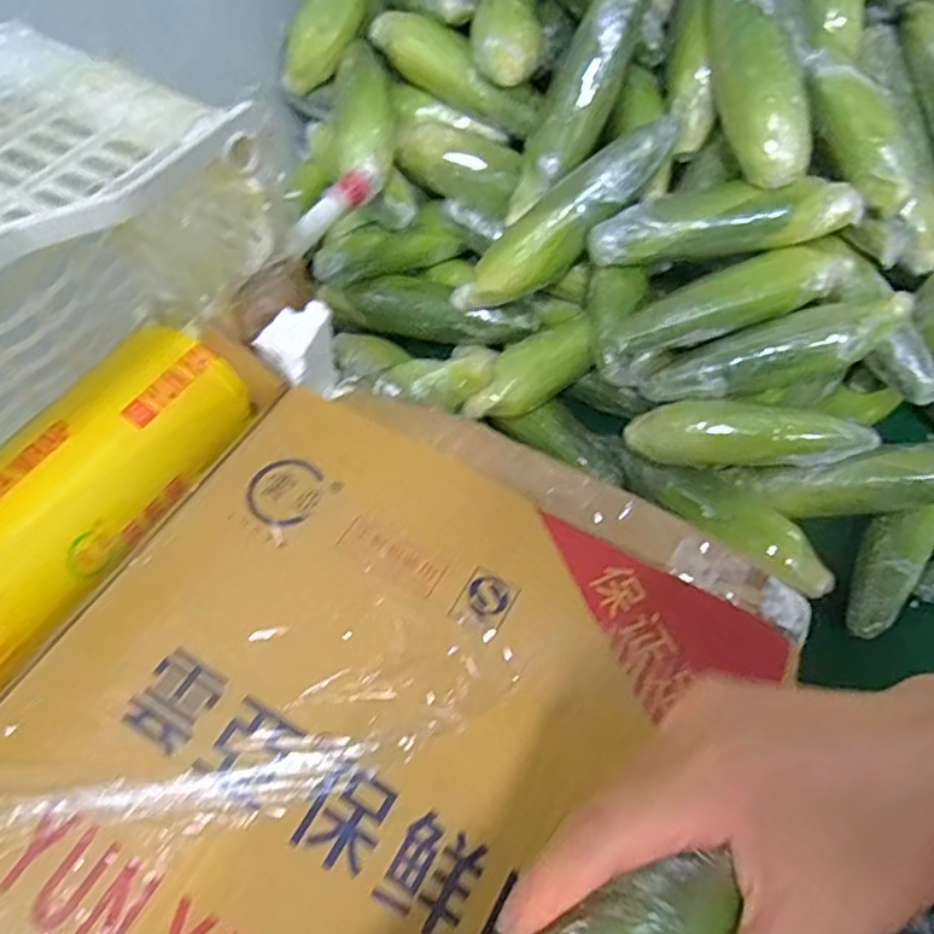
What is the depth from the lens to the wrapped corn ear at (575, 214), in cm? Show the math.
Edges: (476, 310), (670, 116)
Physical size across the view: about 27.2 cm
Apparent size = sqrt((670 - 476)^2 + (310 - 116)^2) = 274 px
Focal length: about 700 px
Depth = focal length * physical size / apparent size = 700 * 27.2 / 274 = 69.5 cm
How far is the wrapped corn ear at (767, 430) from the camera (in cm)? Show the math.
Edges: (623, 434), (878, 434)
Physical size across the view: about 24.6 cm
Apparent size = 878 - 623 = 255 px
Depth = focal length * physical size / apparent size = 700 * 24.6 / 255 = 67.5 cm
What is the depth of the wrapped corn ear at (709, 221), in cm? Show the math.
Edges: (587, 242), (863, 200)
Physical size across the view: about 26.1 cm
Apparent size = sqrt((863 - 587)^2 + (242 - 200)^2) = 279 px
Depth = focal length * physical size / apparent size = 700 * 26.1 / 279 = 65.5 cm
